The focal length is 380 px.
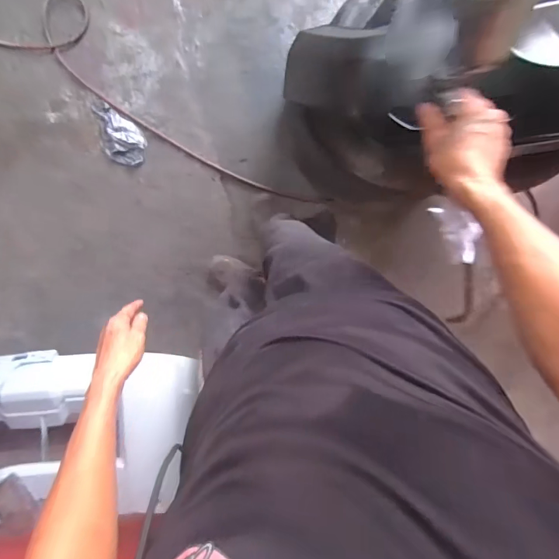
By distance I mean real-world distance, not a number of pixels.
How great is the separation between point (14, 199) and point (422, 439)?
148.5cm

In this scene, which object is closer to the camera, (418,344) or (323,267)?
(418,344)

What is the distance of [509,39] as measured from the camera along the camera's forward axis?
1.459ft

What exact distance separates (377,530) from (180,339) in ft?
3.78

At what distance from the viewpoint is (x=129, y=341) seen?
54.1cm

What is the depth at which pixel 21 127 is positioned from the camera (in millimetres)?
1185

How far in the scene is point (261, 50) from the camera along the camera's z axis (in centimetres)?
119.5

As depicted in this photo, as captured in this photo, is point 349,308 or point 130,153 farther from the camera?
point 130,153

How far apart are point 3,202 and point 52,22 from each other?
2.037 ft

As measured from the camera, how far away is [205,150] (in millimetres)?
1219

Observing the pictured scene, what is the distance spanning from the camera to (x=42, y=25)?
1114 millimetres

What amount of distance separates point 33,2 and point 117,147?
1.725ft

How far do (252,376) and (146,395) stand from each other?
2.034 ft

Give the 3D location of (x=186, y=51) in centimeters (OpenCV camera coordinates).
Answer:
(-31.1, -75.9, 119.4)

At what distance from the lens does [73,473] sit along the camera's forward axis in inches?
16.22

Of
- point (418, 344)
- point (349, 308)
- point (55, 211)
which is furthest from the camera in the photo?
point (55, 211)

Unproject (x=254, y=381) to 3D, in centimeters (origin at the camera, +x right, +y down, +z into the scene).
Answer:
(-2.2, 8.2, 31.8)

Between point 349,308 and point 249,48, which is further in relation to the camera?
point 249,48

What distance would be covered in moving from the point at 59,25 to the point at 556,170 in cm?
146.7

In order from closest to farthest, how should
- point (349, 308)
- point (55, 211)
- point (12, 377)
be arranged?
1. point (349, 308)
2. point (12, 377)
3. point (55, 211)

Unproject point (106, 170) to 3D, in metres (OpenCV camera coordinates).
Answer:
(-0.578, -0.366, 1.204)

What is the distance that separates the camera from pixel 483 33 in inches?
17.05

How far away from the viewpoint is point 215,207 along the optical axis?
125.2 centimetres
